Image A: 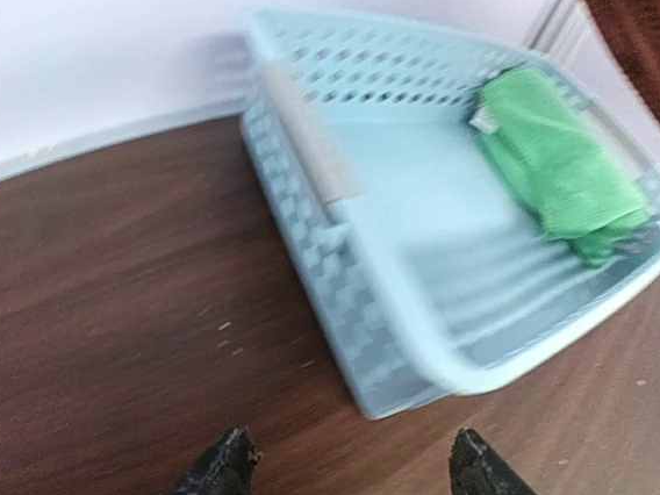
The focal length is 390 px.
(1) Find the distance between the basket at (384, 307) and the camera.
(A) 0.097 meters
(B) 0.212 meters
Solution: A
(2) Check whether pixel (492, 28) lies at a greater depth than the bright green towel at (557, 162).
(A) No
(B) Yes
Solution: B
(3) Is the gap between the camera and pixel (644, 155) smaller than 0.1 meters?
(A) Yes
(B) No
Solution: B
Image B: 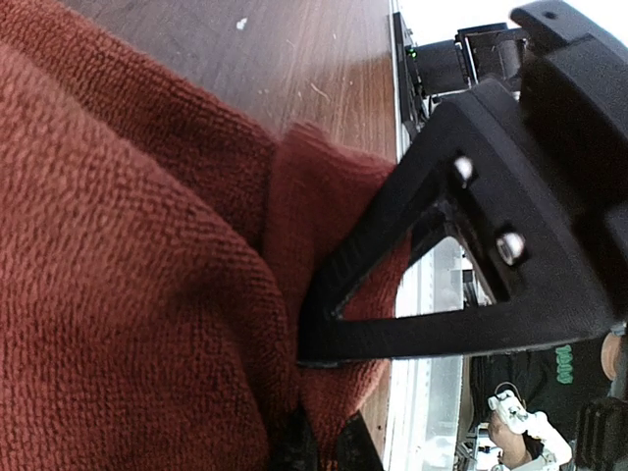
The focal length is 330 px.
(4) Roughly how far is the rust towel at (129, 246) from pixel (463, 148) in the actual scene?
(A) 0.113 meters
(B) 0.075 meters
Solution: B
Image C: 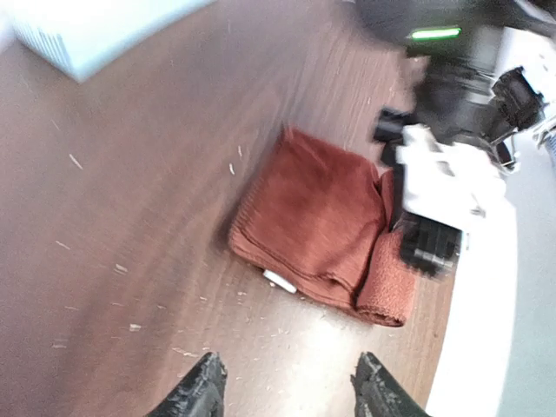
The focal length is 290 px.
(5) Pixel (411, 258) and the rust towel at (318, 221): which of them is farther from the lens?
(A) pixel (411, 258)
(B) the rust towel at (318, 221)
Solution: B
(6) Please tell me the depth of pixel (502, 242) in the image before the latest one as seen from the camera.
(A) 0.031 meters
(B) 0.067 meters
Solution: B
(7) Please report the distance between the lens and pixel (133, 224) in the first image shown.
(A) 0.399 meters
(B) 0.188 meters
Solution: B
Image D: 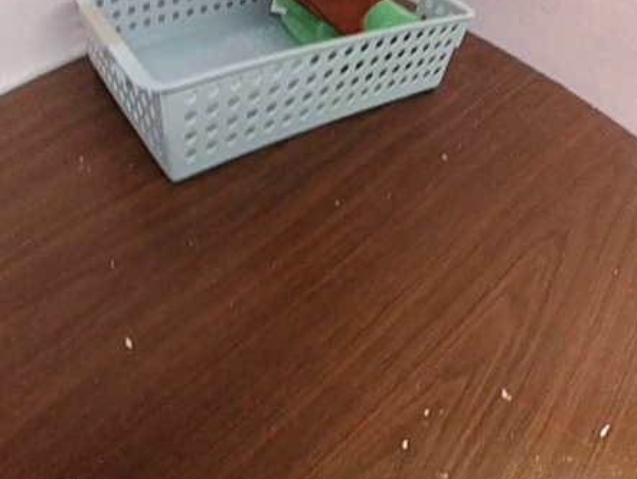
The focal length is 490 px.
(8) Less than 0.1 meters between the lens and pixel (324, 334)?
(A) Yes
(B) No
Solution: B
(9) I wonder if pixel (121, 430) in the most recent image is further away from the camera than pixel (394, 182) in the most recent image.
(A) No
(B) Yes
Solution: A
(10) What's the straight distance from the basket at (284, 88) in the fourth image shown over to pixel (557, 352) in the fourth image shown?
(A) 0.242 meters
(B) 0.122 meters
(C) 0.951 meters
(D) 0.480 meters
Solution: A
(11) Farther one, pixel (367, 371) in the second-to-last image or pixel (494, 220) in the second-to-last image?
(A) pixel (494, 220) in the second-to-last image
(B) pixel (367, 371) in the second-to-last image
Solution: A
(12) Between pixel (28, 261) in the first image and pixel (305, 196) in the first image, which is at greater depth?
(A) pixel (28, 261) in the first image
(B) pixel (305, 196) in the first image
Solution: A
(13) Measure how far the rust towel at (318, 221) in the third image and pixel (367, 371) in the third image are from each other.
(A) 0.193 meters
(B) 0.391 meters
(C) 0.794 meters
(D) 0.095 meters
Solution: A
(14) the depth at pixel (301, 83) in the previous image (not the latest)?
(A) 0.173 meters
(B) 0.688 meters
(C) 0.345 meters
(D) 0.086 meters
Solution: C
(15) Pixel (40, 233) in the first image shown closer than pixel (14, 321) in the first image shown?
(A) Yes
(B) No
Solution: B
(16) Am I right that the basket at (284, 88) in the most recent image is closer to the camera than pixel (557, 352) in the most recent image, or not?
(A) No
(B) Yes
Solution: A
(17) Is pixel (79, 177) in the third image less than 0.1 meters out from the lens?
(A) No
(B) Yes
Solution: A
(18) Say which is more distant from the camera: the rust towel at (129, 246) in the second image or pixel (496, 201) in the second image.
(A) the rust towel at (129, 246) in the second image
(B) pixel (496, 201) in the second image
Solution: B
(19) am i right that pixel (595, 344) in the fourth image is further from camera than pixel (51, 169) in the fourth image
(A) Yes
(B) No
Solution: B
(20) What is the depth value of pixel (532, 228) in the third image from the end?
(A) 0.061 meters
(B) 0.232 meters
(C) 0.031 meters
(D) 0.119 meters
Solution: A
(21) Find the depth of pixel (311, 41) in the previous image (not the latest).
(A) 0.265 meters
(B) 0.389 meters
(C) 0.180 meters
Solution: B
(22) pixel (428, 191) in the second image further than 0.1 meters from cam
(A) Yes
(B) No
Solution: B
